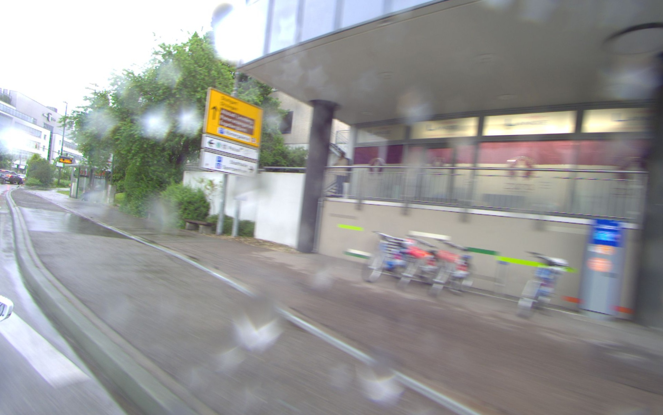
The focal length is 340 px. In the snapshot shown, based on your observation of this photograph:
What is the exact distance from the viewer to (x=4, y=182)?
4073 centimetres

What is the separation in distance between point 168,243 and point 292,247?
13.4ft

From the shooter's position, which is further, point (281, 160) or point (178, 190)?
point (281, 160)

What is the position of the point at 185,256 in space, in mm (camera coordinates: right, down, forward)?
(-3869, 989, 8957)

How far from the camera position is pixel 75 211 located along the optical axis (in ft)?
59.0

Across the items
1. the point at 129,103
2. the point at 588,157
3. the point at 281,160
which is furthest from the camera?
the point at 281,160

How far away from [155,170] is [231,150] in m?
7.70

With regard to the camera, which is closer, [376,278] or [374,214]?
[376,278]

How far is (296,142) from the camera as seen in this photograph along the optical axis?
28309mm

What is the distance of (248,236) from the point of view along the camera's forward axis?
44.8 ft

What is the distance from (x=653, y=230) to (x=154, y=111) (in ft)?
77.3

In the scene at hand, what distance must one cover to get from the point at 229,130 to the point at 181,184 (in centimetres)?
484

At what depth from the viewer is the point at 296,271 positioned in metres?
8.27

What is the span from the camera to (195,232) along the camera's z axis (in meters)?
15.3

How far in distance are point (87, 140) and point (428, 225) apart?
706 inches

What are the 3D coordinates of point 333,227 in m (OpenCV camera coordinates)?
(0.01, 0.34, 11.25)

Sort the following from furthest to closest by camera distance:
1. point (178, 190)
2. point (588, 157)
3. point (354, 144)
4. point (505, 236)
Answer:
point (178, 190) → point (354, 144) → point (588, 157) → point (505, 236)

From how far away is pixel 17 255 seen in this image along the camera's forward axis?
240 inches

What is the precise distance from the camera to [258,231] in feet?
44.3

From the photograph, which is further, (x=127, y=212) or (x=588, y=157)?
(x=127, y=212)

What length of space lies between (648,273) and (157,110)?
20163 mm

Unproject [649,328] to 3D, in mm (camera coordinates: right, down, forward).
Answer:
(5783, 1955, 6229)

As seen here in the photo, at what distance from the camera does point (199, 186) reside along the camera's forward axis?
679 inches
